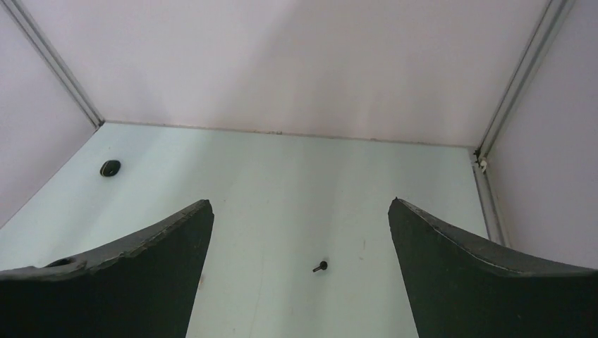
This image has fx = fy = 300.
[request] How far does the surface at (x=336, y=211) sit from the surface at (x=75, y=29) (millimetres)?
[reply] About 815 millimetres, straight-line.
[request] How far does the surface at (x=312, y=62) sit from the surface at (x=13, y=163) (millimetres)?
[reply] About 830 millimetres, straight-line.
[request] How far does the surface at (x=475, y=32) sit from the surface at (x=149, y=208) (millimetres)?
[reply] About 812 millimetres, straight-line.
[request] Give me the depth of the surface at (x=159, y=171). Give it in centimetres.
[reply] It's about 81.4 centimetres away.
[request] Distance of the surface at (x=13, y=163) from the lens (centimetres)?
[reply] The depth is 80.0 centimetres.
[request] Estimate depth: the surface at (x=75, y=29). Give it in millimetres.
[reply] Estimated at 780 millimetres.
